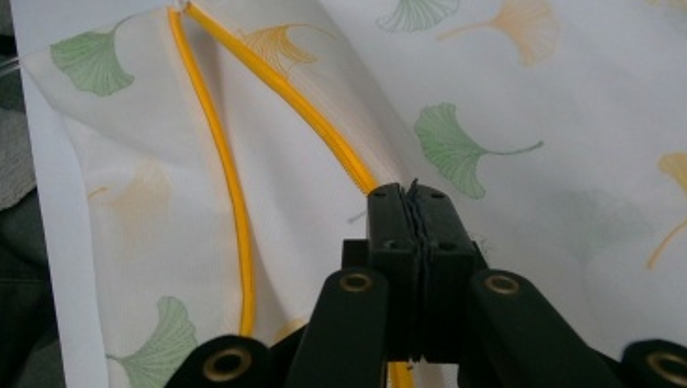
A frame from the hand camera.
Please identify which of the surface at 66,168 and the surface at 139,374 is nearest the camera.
It looks like the surface at 139,374 is nearer.
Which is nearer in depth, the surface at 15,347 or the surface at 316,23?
That would be the surface at 316,23.
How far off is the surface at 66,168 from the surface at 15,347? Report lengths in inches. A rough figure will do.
About 7 inches.
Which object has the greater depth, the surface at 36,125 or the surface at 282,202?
The surface at 36,125 is the more distant one.
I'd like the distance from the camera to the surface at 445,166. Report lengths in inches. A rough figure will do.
Its depth is about 7 inches.
